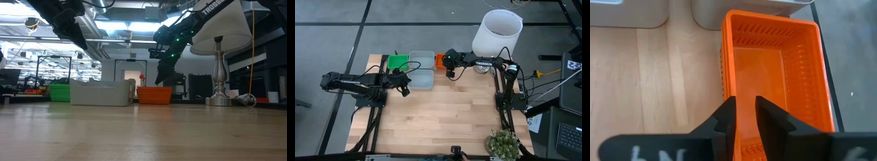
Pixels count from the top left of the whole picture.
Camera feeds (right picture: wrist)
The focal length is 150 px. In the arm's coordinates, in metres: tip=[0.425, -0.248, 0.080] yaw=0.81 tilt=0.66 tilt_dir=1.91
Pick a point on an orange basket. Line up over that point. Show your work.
Orange basket: at (769, 76)
Going straight down, the gripper lands at: (719, 108)
Gap right in the image ~ 0.074 m
Gap up in the image ~ 0.047 m
Image right, in the arm's axes = (cos(yaw), sin(yaw)) = (cos(0.81), sin(0.81)) = (0.689, 0.724)
Image up, in the arm's axes = (-sin(yaw), cos(yaw)) = (-0.724, 0.689)
Move = gap right * image right + gap up * image up = 0.074 * (0.689, 0.724) + 0.047 * (-0.724, 0.689) = (0.017, 0.086) m
Goal = tip + move = (0.425, -0.248) + (0.017, 0.086) = (0.442, -0.162) m
Distance to move = sqrt(0.017**2 + 0.086**2) = 0.088 m
Lined up to begin with (within 0.02 m)? 0.088 >= 0.02, so no
